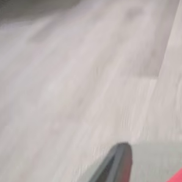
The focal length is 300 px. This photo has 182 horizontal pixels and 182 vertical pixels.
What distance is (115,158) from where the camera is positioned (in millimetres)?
97

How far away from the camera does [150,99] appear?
43.60 inches

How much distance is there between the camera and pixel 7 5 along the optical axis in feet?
7.748

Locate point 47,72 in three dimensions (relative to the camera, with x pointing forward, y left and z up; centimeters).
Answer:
(141.5, 17.5, 7.4)

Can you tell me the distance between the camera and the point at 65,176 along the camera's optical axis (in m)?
0.870

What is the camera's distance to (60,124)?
1.079 metres

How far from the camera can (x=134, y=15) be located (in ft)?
6.236

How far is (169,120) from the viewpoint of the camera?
0.984 m

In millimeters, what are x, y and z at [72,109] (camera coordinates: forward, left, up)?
(1143, 60, -68)

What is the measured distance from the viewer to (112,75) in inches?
51.49

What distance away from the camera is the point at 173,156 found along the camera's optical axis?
1.174 ft

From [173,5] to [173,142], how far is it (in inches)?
69.76

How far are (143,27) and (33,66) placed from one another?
637mm

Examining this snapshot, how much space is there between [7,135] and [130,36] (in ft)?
2.776

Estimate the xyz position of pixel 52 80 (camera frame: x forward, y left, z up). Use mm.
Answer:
(1351, 149, 41)
